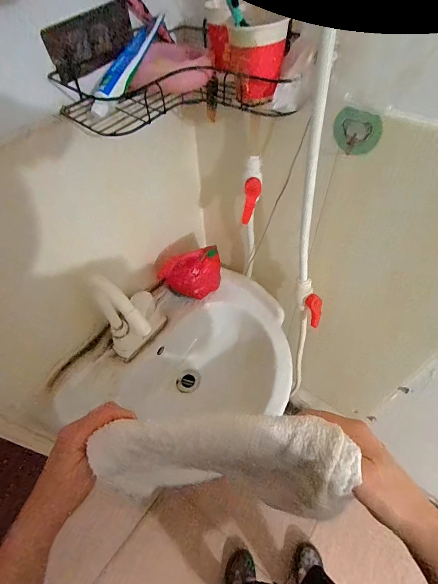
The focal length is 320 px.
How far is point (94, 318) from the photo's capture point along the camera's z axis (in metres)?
0.664

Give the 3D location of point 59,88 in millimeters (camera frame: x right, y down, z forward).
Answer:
(-207, -265, 421)

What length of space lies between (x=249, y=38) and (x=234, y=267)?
20.34 inches

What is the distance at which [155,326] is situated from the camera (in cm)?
74.6

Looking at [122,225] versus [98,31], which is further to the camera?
[122,225]

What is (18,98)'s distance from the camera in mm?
381

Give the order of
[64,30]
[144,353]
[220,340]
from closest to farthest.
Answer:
[64,30], [144,353], [220,340]

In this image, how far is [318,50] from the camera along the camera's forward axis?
0.342m

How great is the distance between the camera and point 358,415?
3.106ft

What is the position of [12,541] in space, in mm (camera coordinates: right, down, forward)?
(-187, 226, 292)

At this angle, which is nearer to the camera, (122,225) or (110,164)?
(110,164)

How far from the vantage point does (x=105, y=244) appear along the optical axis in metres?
0.644

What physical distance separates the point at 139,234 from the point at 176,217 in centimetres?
10.1

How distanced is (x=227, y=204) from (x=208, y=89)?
0.971ft

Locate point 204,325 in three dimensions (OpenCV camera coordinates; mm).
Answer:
(-38, 87, 836)

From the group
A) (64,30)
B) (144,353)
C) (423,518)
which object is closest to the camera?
(423,518)

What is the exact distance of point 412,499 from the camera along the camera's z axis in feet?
0.871

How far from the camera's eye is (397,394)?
2.606 ft

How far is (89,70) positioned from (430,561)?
0.634 m

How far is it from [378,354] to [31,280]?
860mm

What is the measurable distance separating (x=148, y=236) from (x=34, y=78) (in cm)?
36.7

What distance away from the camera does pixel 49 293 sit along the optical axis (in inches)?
23.18

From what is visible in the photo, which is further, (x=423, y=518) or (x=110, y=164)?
(x=110, y=164)
